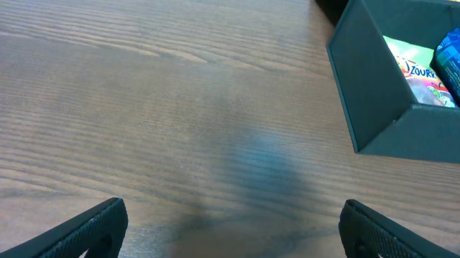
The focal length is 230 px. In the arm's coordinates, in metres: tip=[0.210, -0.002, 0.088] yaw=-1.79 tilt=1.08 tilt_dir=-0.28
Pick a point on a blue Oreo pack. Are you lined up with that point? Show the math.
Blue Oreo pack: at (448, 50)
Spot straight below the gripper: (216, 249)
Gap right in the image ≈ 0.292 m
Gap up in the image ≈ 0.235 m
Image right, in the arm's axes = (cos(yaw), sin(yaw)) = (cos(-1.79), sin(-1.79)) = (-0.217, -0.976)
Image up, in the arm's axes = (-sin(yaw), cos(yaw)) = (0.976, -0.217)
Move = gap right * image right + gap up * image up = 0.292 * (-0.217, -0.976) + 0.235 * (0.976, -0.217) = (0.166, -0.336) m
Goal = tip + move = (0.210, -0.002) + (0.166, -0.336) = (0.376, -0.338) m
Distance to move = sqrt(0.166^2 + (-0.336)^2) = 0.375 m
Lined up (within 0.02 m)? 0.375 >= 0.02, so no
